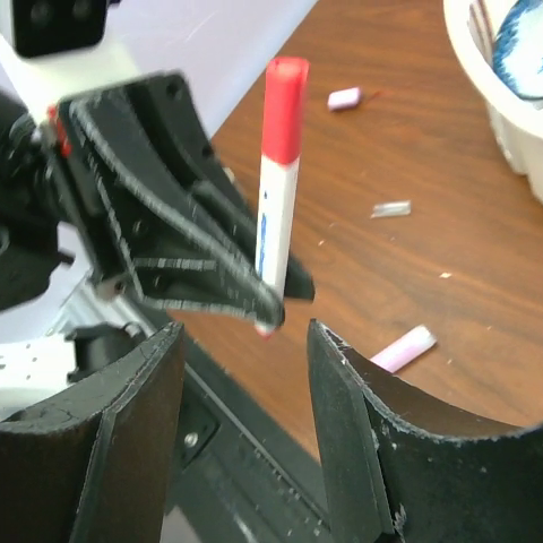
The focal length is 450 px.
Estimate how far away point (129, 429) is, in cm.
8.2
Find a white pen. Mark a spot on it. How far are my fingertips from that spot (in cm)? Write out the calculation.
Where the fingertips would meet: at (243, 332), depth ≈ 14.9 cm
White pen: at (287, 74), depth ≈ 12.7 cm
Forward = object depth - fingertip depth = 12.7 - 14.9 = -2.2 cm
Right of the fingertips ≈ 1.3 cm
Down from the fingertips ≈ -7.6 cm
Straight-line distance = √(forward² + right² + down²) = √((-2.2)² + 1.3² + (-7.6)²) = 8.0 cm
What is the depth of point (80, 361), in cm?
45.3
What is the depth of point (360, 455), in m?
0.079
